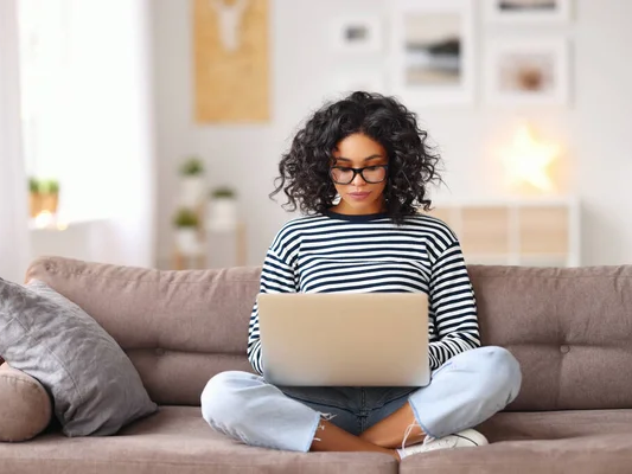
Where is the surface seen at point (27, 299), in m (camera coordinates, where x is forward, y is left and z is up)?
(2.16, 0.63, -0.14)

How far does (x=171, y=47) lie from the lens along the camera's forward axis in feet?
20.1

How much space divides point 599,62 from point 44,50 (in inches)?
129

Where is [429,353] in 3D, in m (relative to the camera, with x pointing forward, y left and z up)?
(2.14, -0.25, -0.25)

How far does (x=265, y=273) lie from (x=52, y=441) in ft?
2.10

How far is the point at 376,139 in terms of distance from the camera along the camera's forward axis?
235 centimetres

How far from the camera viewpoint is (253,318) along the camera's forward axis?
2316 millimetres

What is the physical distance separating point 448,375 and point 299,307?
1.12ft

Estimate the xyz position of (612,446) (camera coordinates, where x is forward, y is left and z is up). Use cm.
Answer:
(190, -57, -40)

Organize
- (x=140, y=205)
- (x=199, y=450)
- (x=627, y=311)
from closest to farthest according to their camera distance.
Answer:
(x=199, y=450)
(x=627, y=311)
(x=140, y=205)

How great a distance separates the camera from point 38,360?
6.90ft

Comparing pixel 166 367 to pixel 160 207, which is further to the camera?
pixel 160 207

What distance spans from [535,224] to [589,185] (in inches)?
21.9

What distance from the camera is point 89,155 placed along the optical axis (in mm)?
5253

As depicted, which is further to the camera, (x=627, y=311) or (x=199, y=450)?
(x=627, y=311)

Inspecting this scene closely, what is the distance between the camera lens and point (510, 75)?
6.03 meters

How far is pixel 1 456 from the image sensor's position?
196 cm

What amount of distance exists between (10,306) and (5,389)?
205 mm

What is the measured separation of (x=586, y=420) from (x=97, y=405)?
108 centimetres

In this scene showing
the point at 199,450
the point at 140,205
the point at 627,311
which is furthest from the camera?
the point at 140,205

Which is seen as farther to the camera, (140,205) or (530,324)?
(140,205)

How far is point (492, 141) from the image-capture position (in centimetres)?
605

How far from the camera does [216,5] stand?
20.0 feet
